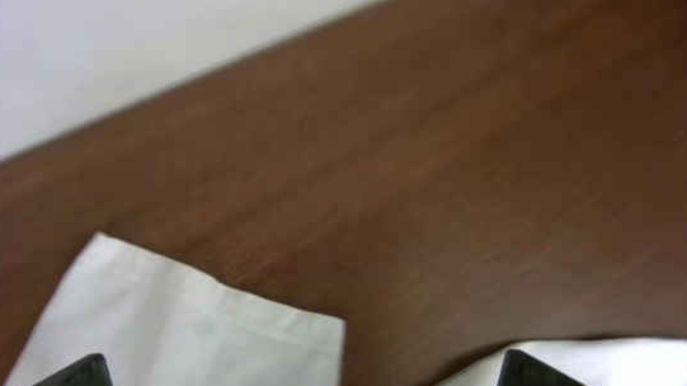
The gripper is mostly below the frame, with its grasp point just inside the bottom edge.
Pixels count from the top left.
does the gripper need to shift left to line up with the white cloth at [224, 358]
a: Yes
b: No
a: Yes
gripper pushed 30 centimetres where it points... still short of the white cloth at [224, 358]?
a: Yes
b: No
b: No
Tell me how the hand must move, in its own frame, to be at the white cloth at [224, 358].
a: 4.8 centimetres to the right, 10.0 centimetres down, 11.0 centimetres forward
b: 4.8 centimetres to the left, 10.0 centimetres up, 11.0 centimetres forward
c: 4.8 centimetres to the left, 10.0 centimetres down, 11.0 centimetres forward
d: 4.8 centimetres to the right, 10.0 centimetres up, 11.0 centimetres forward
c: 4.8 centimetres to the left, 10.0 centimetres down, 11.0 centimetres forward
